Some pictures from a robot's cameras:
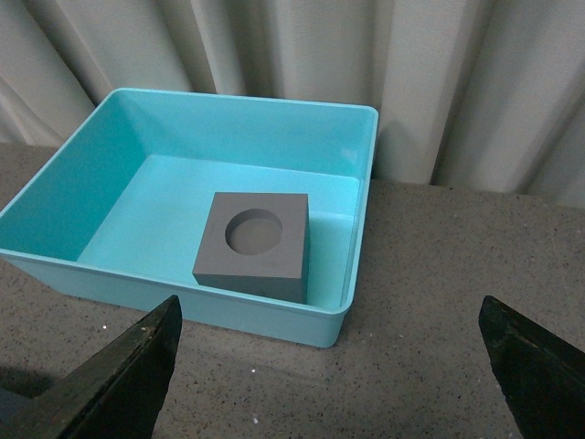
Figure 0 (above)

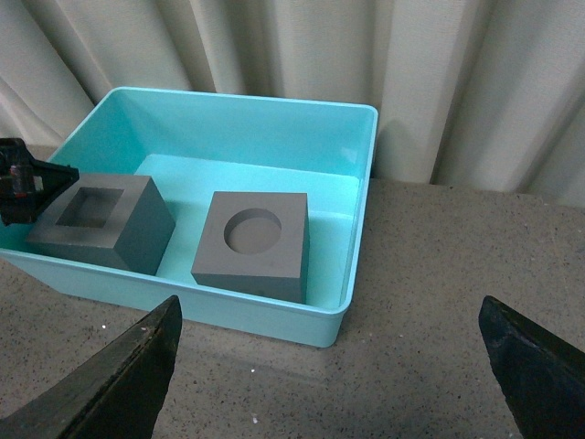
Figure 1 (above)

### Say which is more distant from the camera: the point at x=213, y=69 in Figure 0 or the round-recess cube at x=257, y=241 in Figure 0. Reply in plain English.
Between the point at x=213, y=69 in Figure 0 and the round-recess cube at x=257, y=241 in Figure 0, the object deeper in the scene is the point at x=213, y=69 in Figure 0.

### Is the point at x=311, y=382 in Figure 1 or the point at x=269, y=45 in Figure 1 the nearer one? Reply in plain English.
Of the point at x=269, y=45 in Figure 1 and the point at x=311, y=382 in Figure 1, the one nearer the lens is the point at x=311, y=382 in Figure 1.

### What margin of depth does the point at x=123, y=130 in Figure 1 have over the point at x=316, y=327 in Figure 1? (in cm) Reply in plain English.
The distance from the camera to the point at x=123, y=130 in Figure 1 exceeds that to the point at x=316, y=327 in Figure 1 by 18.0 cm.

